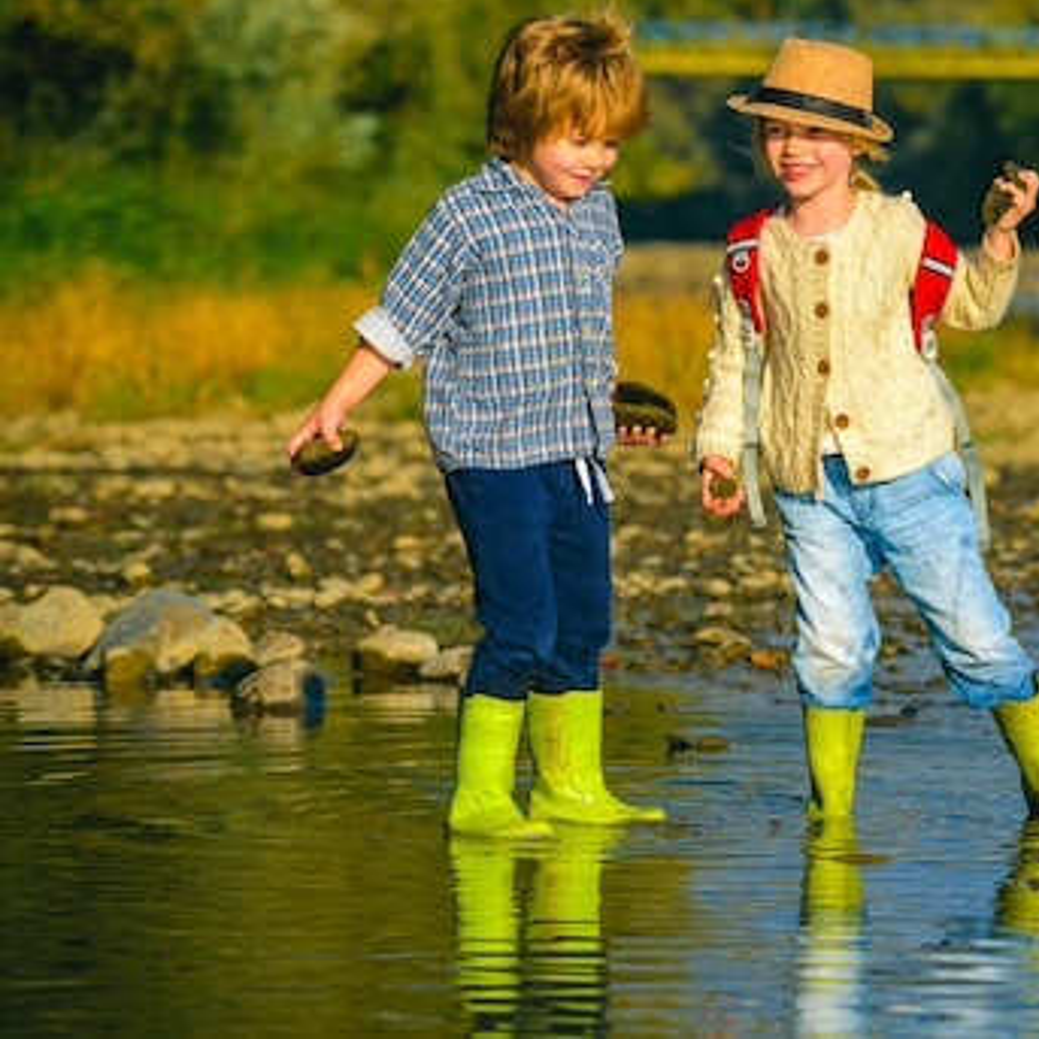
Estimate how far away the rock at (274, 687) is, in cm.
1984.9
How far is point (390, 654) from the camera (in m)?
21.46
